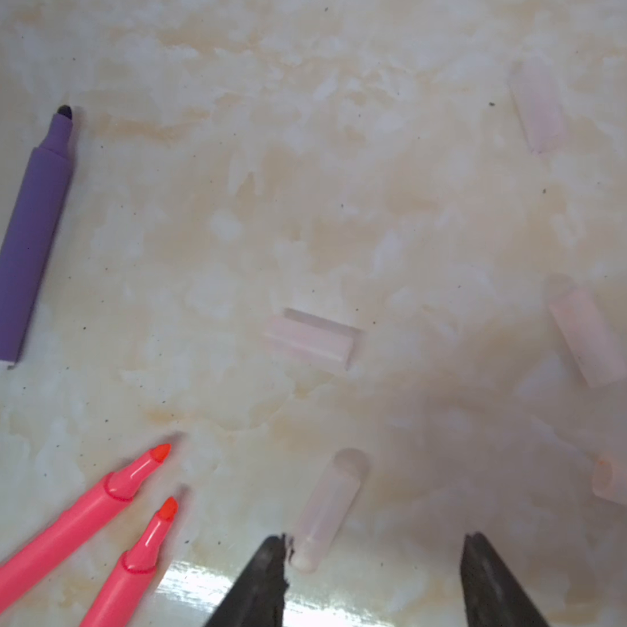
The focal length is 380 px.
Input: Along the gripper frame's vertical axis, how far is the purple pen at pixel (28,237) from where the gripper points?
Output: up 47 mm
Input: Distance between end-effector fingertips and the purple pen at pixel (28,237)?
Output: 200 mm
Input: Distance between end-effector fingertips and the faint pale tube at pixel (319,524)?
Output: 69 mm
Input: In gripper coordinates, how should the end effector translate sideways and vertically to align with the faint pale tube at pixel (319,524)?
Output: left 20 mm, down 47 mm
